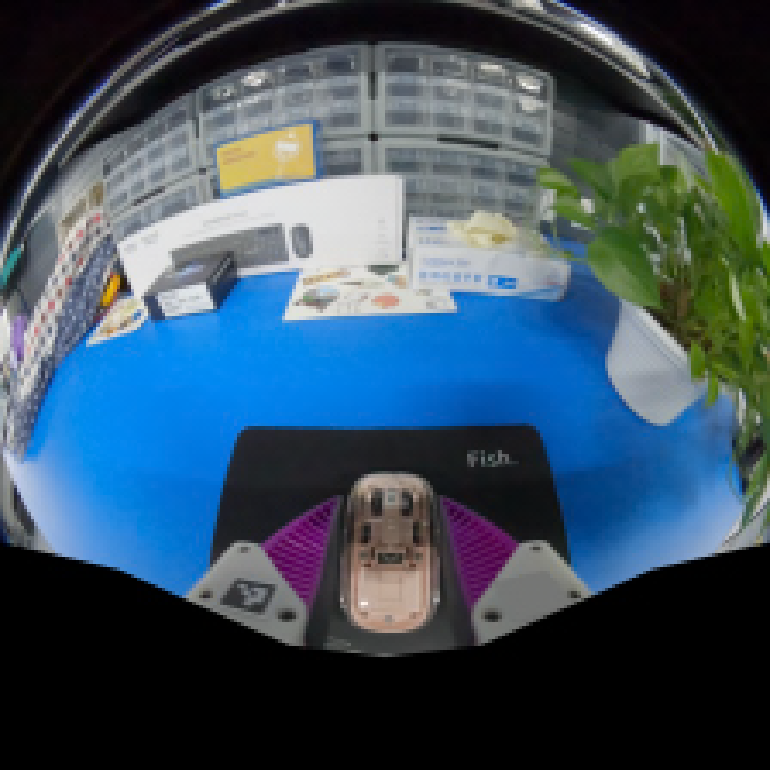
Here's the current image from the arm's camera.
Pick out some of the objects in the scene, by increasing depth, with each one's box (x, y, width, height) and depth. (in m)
- black mouse pad: [210, 426, 361, 138]; 0.211 m
- yellow box: [217, 120, 103, 76]; 0.292 m
- small black box: [144, 251, 93, 69]; 0.339 m
- clear plastic drawer cabinet: [206, 138, 169, 61]; 0.351 m
- clear plastic drawer cabinet: [375, 138, 172, 85]; 0.385 m
- sticker sheet: [285, 265, 172, 55]; 0.385 m

